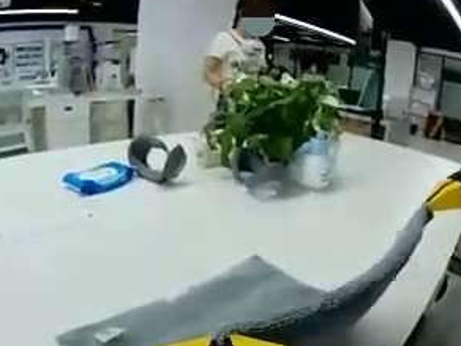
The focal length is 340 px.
**Question:** Suppose the blue packet at x=109, y=176 gets flicked horizontally so it crosses the whole picture before leaving. Does it go right or left?
**Answer:** right

**Question:** If the image is cropped to the columns between its right edge and the blue packet at x=109, y=176's center, is the potted plant's center inside the crop?
**Answer:** yes

